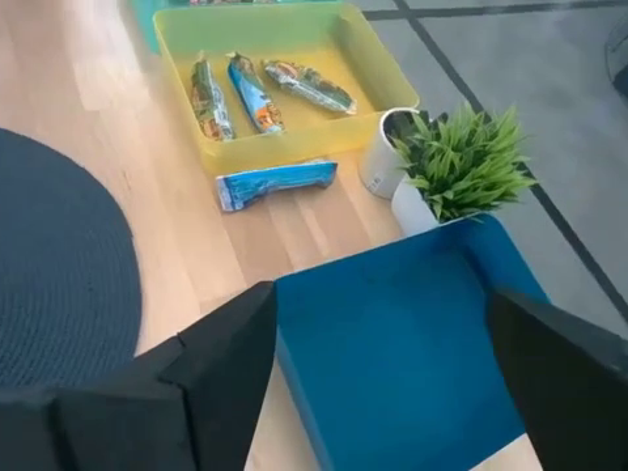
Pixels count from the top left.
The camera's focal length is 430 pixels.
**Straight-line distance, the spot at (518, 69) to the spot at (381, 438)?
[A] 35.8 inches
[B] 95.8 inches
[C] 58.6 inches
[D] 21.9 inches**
[B]

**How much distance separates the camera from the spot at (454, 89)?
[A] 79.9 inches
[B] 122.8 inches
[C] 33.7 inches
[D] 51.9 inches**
[A]

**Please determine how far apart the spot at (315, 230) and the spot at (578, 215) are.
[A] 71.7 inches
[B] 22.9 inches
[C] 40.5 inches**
[A]

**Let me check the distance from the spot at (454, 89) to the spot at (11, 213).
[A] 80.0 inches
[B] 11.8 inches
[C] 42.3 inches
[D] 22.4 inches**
[A]

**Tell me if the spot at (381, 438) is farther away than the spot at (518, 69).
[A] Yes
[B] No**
[B]

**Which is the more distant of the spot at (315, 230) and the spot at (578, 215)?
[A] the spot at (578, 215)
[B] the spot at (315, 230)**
[A]

